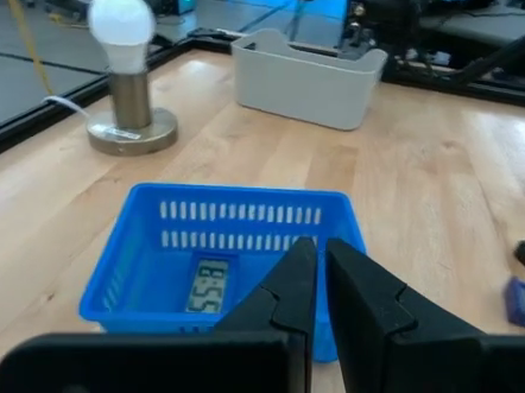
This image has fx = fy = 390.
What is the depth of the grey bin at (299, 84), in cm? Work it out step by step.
Physical size: about 18.2 cm
Edge pixels: (236, 66), (372, 92)
Size in the image = sqrt((372 - 236)^2 + (92 - 66)^2) = 138 px
Distance from the camera = focal length * physical size / size in the image = 390 * 18.2 / 138 = 51.4 cm
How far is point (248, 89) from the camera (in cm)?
52.7
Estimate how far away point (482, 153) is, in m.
0.501
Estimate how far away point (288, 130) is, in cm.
50.0
